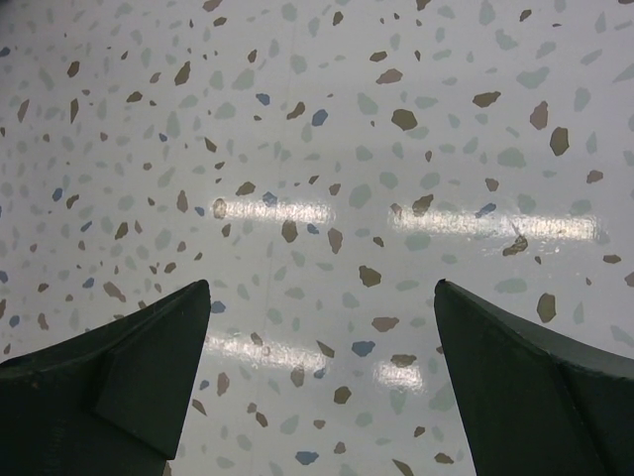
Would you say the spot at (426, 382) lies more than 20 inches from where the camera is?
No

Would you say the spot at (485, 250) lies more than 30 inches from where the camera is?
No

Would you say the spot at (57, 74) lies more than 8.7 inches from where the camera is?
Yes

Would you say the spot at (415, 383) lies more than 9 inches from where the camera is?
Yes

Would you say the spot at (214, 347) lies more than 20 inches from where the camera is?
No

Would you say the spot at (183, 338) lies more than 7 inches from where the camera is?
No

